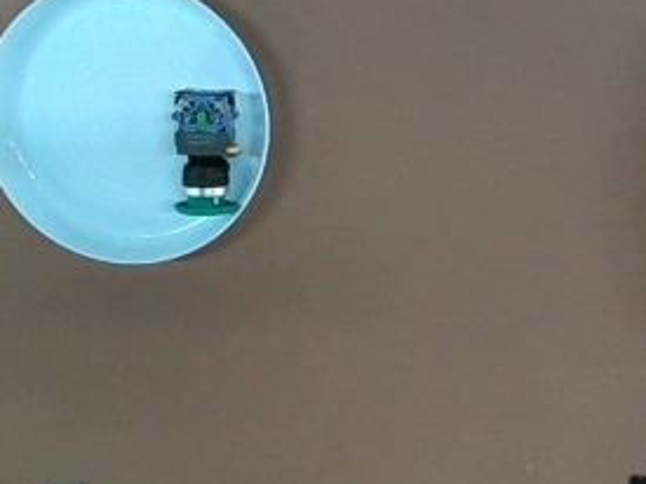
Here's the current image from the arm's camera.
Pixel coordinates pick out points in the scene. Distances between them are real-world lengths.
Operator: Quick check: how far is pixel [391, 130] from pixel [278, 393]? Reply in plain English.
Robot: Pixel [391, 130] and pixel [278, 393] are 200 millimeters apart.
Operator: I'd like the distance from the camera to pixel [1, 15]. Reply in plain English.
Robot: The image puts pixel [1, 15] at a depth of 598 millimeters.
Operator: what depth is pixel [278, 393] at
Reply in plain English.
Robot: As far as I can tell, pixel [278, 393] is 646 millimeters from the camera.
